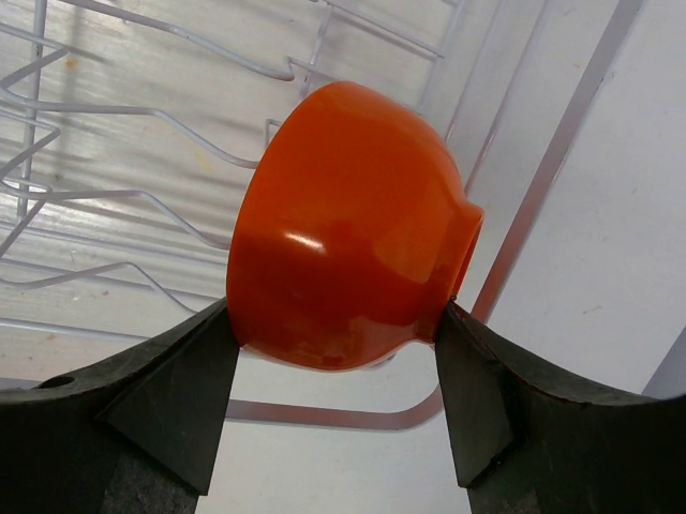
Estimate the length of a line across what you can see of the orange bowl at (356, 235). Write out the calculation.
Physical size ≈ 8.9 cm
Edges: (302, 365), (405, 108)
Apparent size = √((405 − 302)² + (365 − 108)²) = 277 px
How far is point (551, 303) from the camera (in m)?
0.33
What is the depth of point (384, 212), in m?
0.12
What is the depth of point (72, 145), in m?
0.21
